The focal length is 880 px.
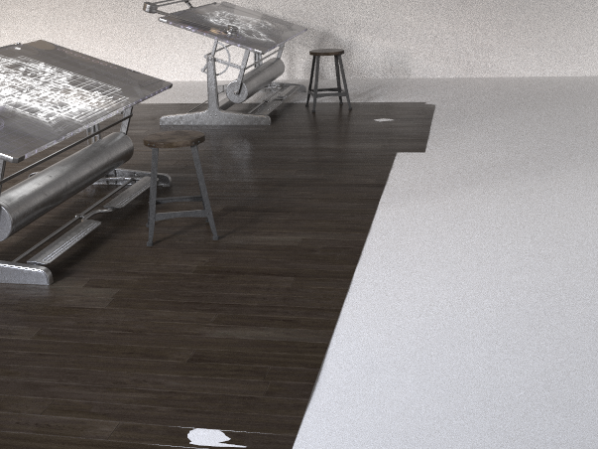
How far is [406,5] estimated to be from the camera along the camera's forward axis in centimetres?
945

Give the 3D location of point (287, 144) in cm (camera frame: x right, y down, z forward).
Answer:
(-9, -60, 662)

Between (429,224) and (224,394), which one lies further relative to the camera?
(429,224)

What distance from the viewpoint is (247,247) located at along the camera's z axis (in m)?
4.35

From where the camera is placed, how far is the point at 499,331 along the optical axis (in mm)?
3333

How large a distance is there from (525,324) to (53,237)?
2506 mm

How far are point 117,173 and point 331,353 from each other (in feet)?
9.39

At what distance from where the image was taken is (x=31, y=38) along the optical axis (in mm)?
10340

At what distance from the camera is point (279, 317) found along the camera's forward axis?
351 centimetres

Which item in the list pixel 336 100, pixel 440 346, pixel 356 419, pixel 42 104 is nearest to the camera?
pixel 356 419

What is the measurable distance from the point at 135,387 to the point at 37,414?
34 cm

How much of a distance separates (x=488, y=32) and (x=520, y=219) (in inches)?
205

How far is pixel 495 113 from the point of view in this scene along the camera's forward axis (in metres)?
7.52

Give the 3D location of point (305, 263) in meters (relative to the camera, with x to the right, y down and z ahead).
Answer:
(0.03, 0.18, 4.10)

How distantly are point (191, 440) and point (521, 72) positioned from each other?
25.1 feet

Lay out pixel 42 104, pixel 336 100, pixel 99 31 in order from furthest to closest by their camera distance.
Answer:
pixel 99 31, pixel 336 100, pixel 42 104

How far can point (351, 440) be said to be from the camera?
2624 millimetres

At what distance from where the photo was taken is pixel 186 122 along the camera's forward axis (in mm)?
7514

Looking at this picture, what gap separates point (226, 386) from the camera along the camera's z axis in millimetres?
2964

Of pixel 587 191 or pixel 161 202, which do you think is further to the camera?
pixel 587 191

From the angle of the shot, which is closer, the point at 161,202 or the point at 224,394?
the point at 224,394

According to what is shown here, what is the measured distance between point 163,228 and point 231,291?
1041 mm

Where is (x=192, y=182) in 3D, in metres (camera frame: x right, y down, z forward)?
(-0.68, -0.27, 5.63)
